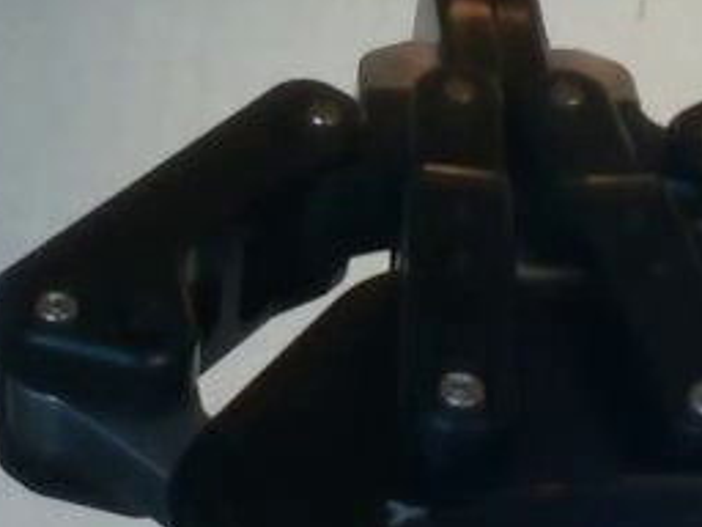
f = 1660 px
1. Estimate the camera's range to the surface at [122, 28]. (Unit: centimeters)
41.8 centimeters
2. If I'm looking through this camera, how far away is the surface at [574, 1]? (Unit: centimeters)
42.5 centimeters
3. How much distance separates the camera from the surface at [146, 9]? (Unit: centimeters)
41.6 centimeters
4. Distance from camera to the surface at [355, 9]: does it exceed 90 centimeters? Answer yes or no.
No
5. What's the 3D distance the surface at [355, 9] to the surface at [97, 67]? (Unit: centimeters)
6.7 centimeters
